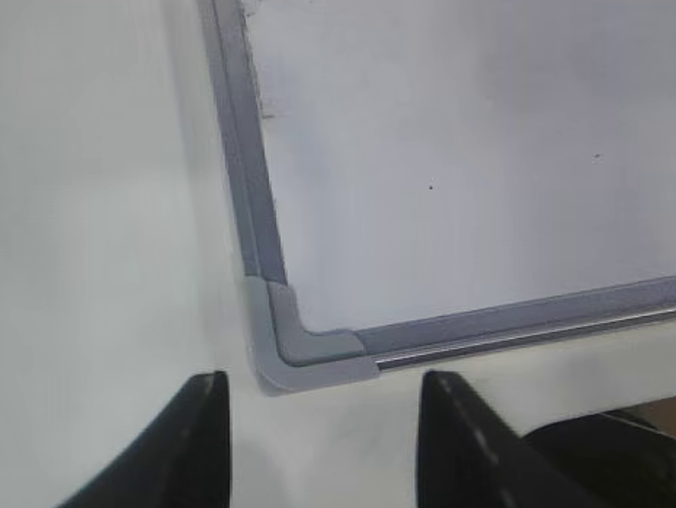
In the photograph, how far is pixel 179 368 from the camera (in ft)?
0.913

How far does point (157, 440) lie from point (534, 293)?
0.227 m

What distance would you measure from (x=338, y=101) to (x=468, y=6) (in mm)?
74

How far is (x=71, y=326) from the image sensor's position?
27.6 cm

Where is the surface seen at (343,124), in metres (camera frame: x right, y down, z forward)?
(0.002, -0.054, 0.299)

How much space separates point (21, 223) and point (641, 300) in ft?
0.826

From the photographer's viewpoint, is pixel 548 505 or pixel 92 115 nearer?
pixel 548 505

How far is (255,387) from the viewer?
0.280 meters

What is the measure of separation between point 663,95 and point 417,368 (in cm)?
16.3

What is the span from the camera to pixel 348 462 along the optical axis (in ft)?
0.920

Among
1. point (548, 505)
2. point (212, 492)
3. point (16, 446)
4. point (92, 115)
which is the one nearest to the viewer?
point (548, 505)

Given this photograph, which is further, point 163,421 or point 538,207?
point 538,207

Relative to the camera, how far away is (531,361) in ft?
0.972

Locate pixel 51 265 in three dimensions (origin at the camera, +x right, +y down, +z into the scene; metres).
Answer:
(-0.113, 0.005, 0.279)

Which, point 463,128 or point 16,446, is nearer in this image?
point 16,446

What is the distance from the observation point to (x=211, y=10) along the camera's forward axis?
0.303 m

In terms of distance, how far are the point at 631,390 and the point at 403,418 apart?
3.75 inches

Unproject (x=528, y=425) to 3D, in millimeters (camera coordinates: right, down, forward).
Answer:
(76, 69, 293)

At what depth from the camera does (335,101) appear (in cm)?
30.1

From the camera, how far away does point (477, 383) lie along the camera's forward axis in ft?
0.958

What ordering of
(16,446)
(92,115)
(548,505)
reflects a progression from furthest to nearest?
1. (92,115)
2. (16,446)
3. (548,505)

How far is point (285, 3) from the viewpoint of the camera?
306 millimetres

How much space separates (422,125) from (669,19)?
12.6 cm
